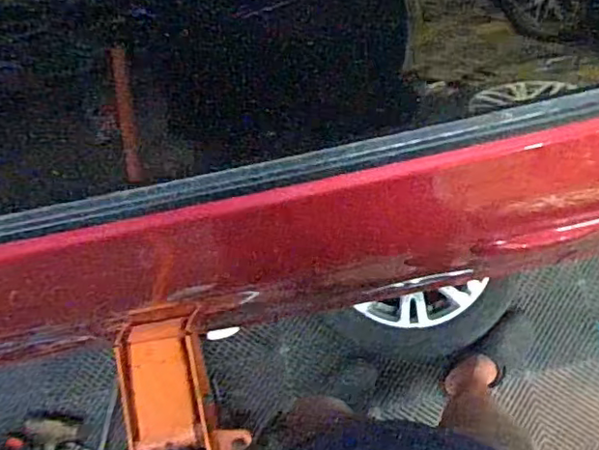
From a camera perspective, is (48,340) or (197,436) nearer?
(197,436)

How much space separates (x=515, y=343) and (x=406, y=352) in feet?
1.014

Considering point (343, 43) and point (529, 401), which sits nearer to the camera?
point (343, 43)

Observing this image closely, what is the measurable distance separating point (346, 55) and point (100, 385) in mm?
1309

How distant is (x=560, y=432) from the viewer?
148.0 cm

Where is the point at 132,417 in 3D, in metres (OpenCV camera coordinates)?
(-0.377, 0.441, 1.399)

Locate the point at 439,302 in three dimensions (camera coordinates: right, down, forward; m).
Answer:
(0.327, 0.182, 1.361)

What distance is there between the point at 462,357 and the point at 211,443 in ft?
2.068

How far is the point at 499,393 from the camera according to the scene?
1.491m

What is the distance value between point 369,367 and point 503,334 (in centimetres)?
36.6

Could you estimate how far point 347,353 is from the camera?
59.50 inches

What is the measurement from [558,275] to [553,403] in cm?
33.5

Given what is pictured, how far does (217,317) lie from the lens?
148.5 cm

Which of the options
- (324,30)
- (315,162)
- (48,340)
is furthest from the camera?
(48,340)

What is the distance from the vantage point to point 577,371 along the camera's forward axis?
150.3 centimetres

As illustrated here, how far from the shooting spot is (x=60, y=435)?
61.11 inches

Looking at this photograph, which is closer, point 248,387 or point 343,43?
point 343,43

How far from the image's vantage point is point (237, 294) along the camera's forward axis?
1.492 m

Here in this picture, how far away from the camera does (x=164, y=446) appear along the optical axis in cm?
143.3

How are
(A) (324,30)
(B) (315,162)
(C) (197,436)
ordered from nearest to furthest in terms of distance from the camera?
(B) (315,162) → (A) (324,30) → (C) (197,436)

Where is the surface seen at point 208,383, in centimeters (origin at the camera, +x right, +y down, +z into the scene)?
(-22.0, 39.0, 148.2)

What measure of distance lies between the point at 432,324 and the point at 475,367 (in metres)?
0.167

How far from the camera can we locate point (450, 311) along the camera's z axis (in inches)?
53.43
